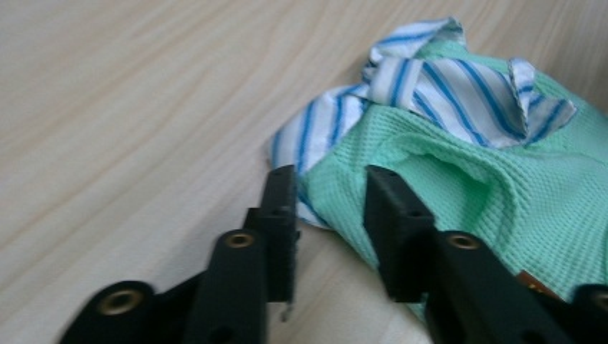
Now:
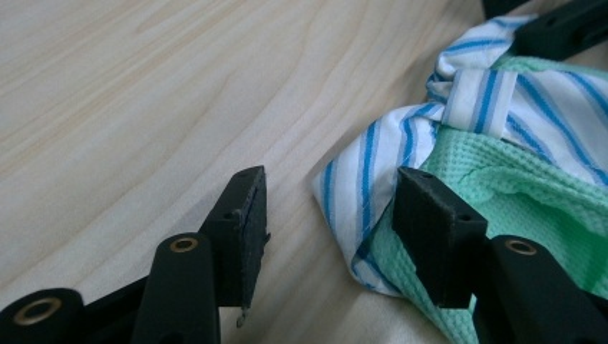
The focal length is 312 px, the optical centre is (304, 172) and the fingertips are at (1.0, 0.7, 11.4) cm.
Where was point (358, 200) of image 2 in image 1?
[296, 155]
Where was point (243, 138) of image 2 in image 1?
[215, 116]
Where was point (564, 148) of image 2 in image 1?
[453, 117]
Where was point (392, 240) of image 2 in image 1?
[323, 186]
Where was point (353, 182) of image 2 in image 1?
[293, 143]
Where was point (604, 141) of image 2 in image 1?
[482, 112]
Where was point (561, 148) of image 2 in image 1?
[451, 117]
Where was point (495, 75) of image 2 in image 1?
[407, 62]
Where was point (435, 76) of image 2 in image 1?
[369, 64]
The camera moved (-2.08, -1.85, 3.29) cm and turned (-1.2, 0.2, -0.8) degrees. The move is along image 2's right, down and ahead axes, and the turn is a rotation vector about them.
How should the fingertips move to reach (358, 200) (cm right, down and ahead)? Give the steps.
In image 1: (296, 155)
Lens distortion: small
Without the rotation = (296, 155) rotated by (1.2, -0.2, 0.8) degrees = (295, 148)
Parallax in x = 295 - 358 = -63 px
Pixels from centre = 295 - 304 = -9 px
Depth = (focal length * move right - pixels from centre * move ahead) / parallax = (312 * (-2.08) - (-9) * 3.29) / (-63) = (-648.96 - (-29.61)) / (-63) = -619.35 / (-63) = 9.8 cm
Right of the camera = (x - centre x) * depth / focal length = (358 - 304) * 9.8 / 312 = 1.7 cm
Down from the camera = (y - centre y) * depth / focal length = (200 - 172) * 9.8 / 312 = 0.9 cm
Offset = (right, down, depth) - fingertips = (1.7, 0.9, 9.8) - (1.0, 0.7, 11.4) = (0.7, 0.2, -1.6) cm
Would the fingertips close on that exact spot? yes
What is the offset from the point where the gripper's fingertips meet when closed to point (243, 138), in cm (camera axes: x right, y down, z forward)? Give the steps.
In image 1: (215, 116)
Lens distortion: small
Without the rotation = (215, 116) rotated by (1.2, -0.2, 0.8) degrees = (214, 108)
Parallax in y = 108 - 138 = -30 px
Pixels from centre = 108 - 172 = -64 px
Depth = (focal length * move down - pixels from centre * move ahead) / parallax = (312 * (-1.85) - (-64) * 3.29) / (-30) = (-577.2 - (-210.56)) / (-30) = -366.64 / (-30) = 12.2 cm
Right of the camera = (x - centre x) * depth / focal length = (243 - 304) * 12.2 / 312 = -2.4 cm
Down from the camera = (y - centre y) * depth / focal length = (138 - 172) * 12.2 / 312 = -1.3 cm
Offset = (right, down, depth) - fingertips = (-2.4, -1.3, 12.2) - (1.0, 0.7, 11.4) = (-3.4, -2.0, 0.8) cm
Would the fingertips close on that exact spot? maybe
